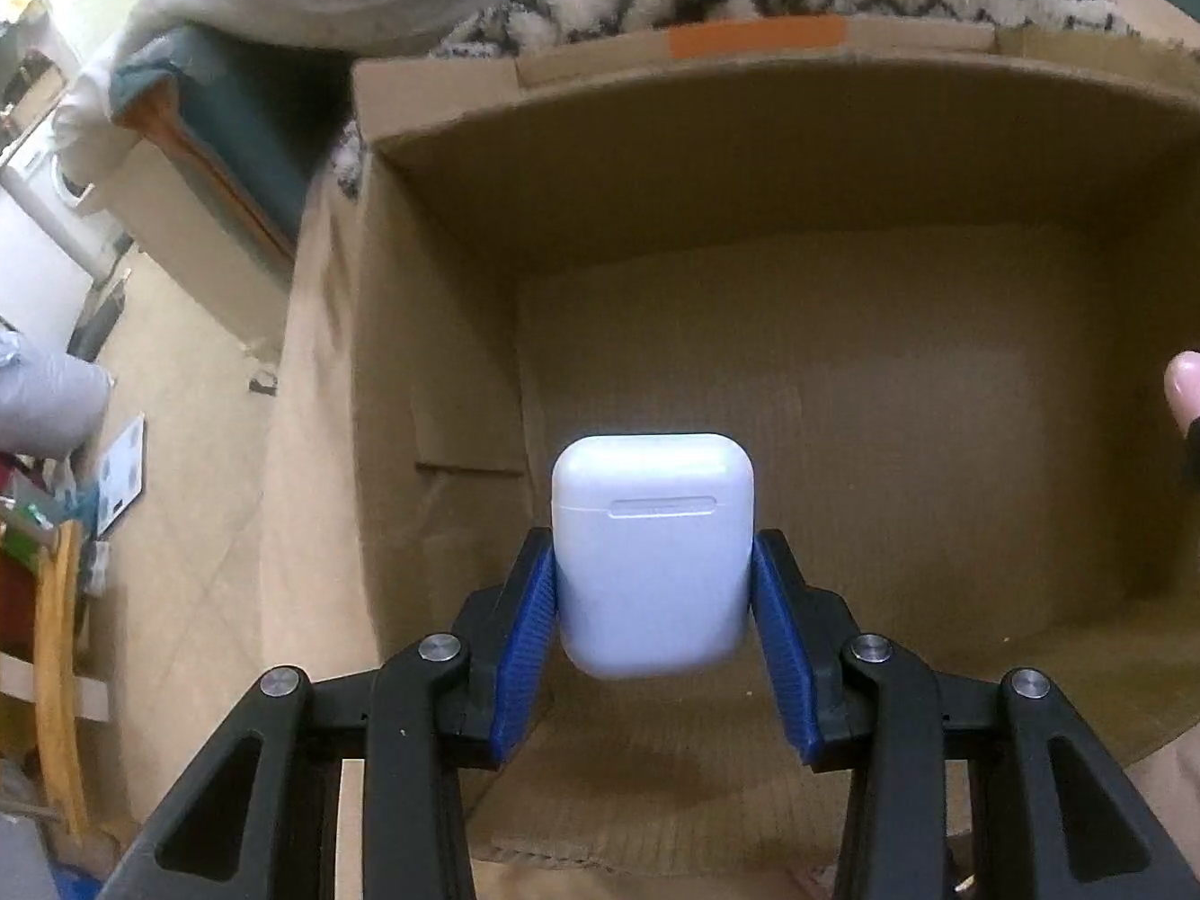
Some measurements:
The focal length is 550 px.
If the robot shifts sideways to the camera's left, does it go toward or away from the cardboard box at 922,262?

away from

To move the cardboard box at 922,262 off the picture by the shortest route, should it be slid right or left?

right

